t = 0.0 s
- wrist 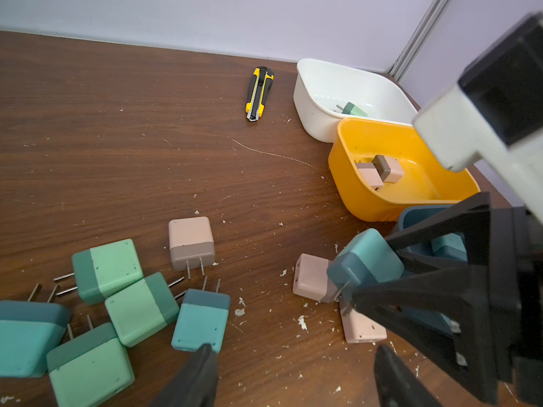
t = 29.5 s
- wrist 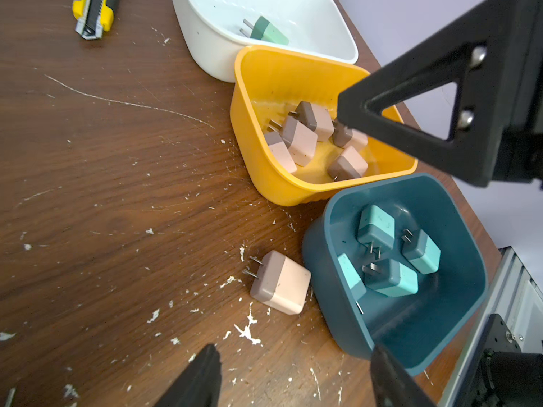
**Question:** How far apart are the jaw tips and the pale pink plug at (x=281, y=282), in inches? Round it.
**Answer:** 5

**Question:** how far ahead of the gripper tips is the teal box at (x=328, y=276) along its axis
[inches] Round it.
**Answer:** 4

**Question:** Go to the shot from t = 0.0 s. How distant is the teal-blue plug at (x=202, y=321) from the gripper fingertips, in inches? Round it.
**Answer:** 6

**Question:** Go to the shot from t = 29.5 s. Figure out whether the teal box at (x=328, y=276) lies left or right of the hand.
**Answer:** right

